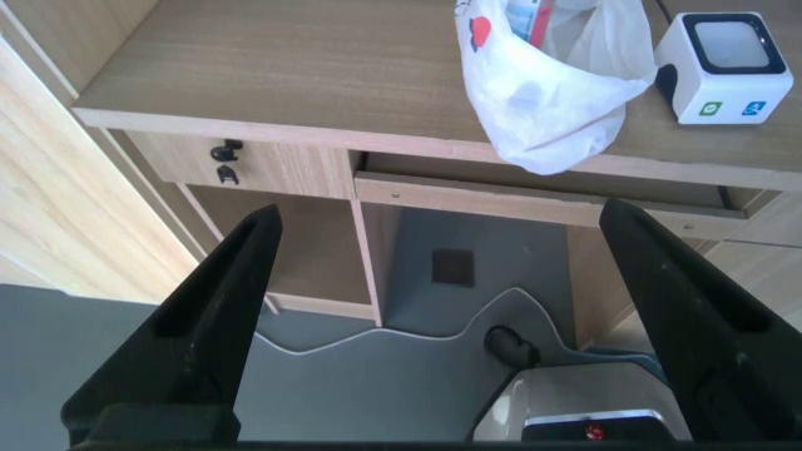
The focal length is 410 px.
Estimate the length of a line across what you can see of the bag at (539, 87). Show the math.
Actual span ~ 17.0 cm
Edges: (466, 87), (647, 87)
Span in pixels = 647 - 466 = 181 px
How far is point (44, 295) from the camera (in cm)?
99.7
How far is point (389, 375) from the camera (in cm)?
91.9
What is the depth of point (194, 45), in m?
0.506
